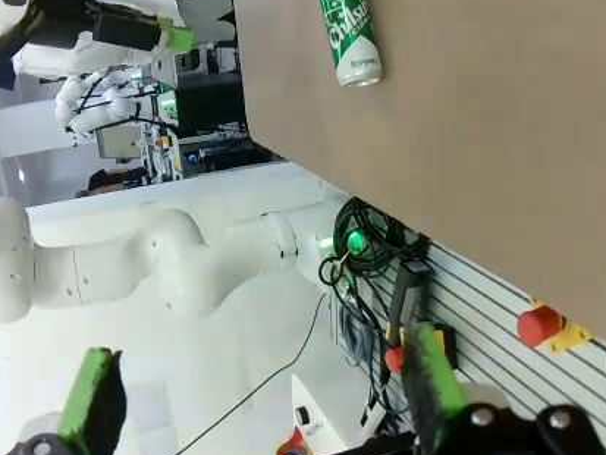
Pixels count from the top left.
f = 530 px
1. Estimate the camera's range to the spot at pixel (x=502, y=75). Measure in cm. Use a full sentence.
From where the picture was taken, the spot at pixel (x=502, y=75) is about 40.5 centimeters away.
2. What's the distance to the can seen at (x=349, y=24) from the camera position? Measure in cm. Use a full sentence.
Seen from the camera, the can seen at (x=349, y=24) lies at a depth of 54.1 centimeters.
3. From where the camera is, is the spot at pixel (x=231, y=77) the more distant one compared to the spot at pixel (x=153, y=417)?
yep
4. Give me the range from the camera to the spot at pixel (x=423, y=49). Measure in cm. Use a full sentence.
The distance between the lens and the spot at pixel (x=423, y=49) is 49.6 centimeters.
5. Is the spot at pixel (x=220, y=261) further back in the scene than the spot at pixel (x=238, y=209)?
nope
6. Checking: how far is the can seen at (x=349, y=24) from the spot at pixel (x=220, y=261)? Measure in cm. Use a full sentence.
The real-world distance between the can seen at (x=349, y=24) and the spot at pixel (x=220, y=261) is approximately 49.9 centimeters.
7. How far away from the viewer does the spot at pixel (x=370, y=358) sit? Measure in cm. Use a full sentence.
From the lens, the spot at pixel (x=370, y=358) is about 103.6 centimeters away.
